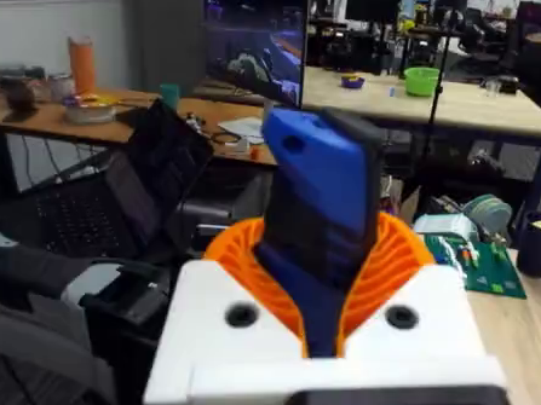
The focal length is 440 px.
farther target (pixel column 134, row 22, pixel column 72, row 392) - pixel column 134, row 22
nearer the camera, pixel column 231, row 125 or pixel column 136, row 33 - pixel column 231, row 125
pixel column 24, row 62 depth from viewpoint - 230 cm
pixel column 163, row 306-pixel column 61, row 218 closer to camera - pixel column 163, row 306
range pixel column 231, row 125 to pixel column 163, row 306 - 136 cm
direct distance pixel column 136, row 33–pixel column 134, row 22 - 7 cm
